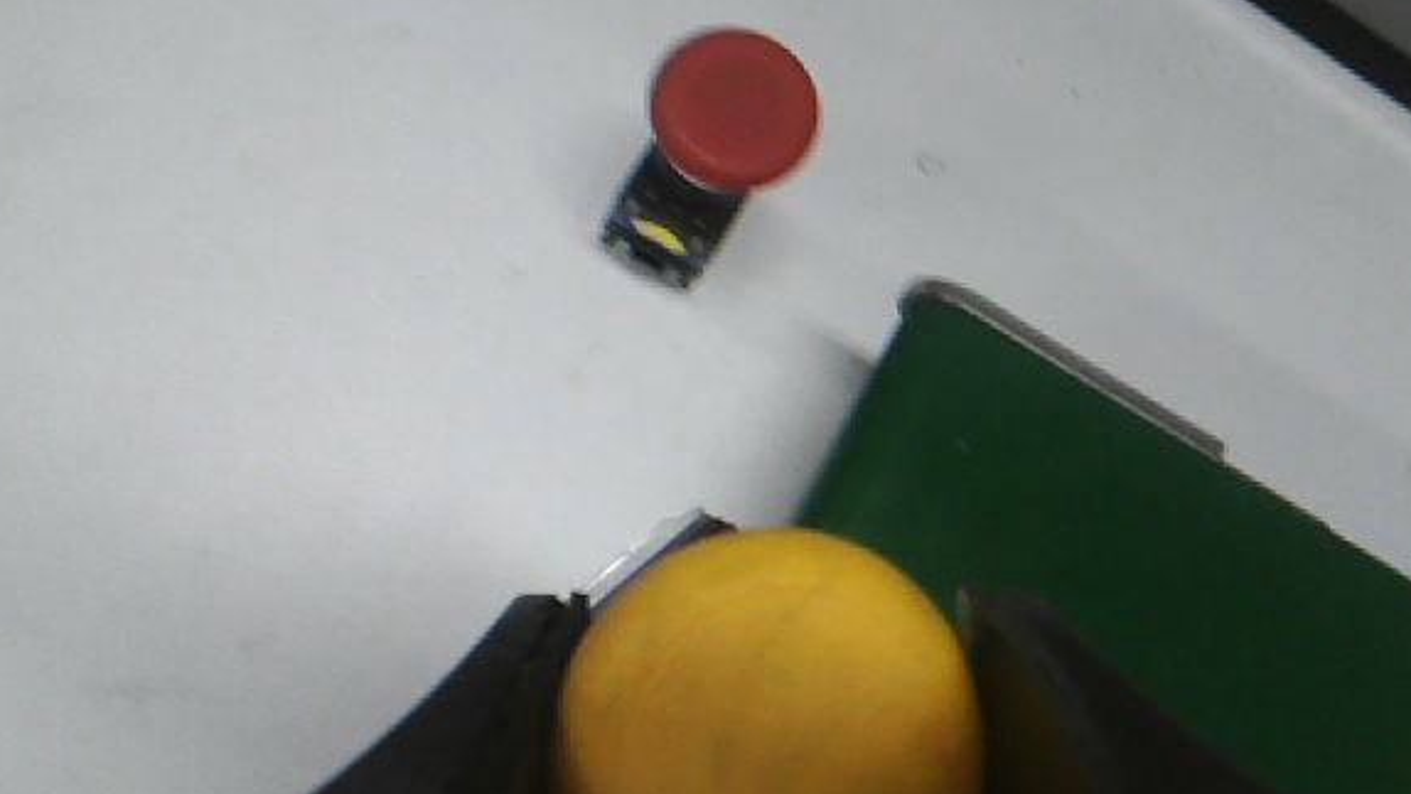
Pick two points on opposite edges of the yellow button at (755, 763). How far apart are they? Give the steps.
True size ≈ 3.6 cm
Edges: (556, 763), (979, 763)
Size in pixels = 979 - 556 = 423 px
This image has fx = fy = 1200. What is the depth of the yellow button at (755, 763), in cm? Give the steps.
Depth = focal length × true size / size in pixels = 1200 × 3.6 / 423 = 10.2 cm
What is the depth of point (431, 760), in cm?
8.6
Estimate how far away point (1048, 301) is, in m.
0.355
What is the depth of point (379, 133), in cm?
31.5
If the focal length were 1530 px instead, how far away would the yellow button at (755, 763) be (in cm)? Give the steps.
Depth = focal length × true size / size in pixels = 1530 × 3.6 / 423 = 13.0 cm
